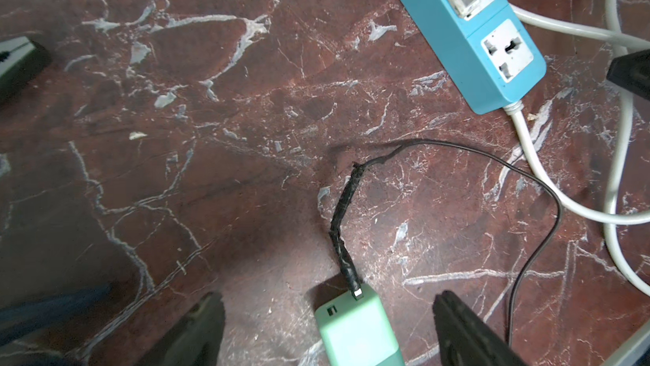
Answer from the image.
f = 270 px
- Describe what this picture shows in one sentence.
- A mint-green block with a black cable plugged into it lies on a reddish-brown marbled surface, near a blue power strip with a white cord and a few partly visible objects at the edges.
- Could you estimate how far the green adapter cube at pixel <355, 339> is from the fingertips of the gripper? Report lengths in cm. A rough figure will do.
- around 8 cm
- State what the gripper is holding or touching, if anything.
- The gripper doesn't appear to be holding anything; its dark fingers are open on either side of a mint-green block.
